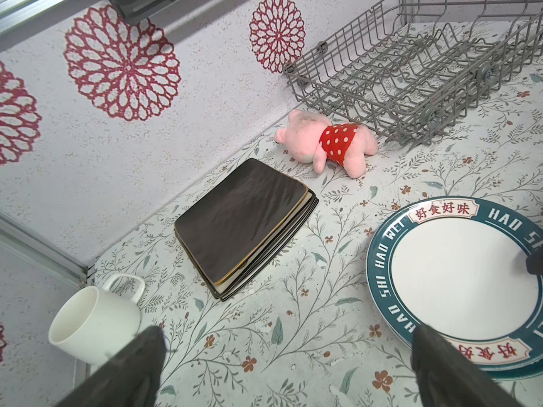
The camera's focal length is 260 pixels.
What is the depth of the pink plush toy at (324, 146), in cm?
47.1
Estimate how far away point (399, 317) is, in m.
0.278
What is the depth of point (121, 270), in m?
0.557
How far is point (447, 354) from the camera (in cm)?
7.3
